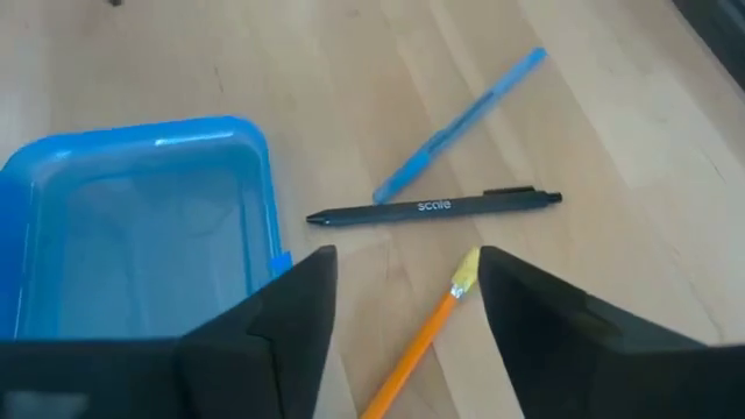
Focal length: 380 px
Prompt: Cropping away the upper part of the picture bit by bit, which of the orange pencil at (418, 338) or the black pen at (435, 207) is the last to remain?
Response: The orange pencil.

Prompt: To bring the blue pen at (467, 118) and the gripper together by moving only the blue pen at (467, 118), which way should it go in the camera view: right or left?
Response: Left.

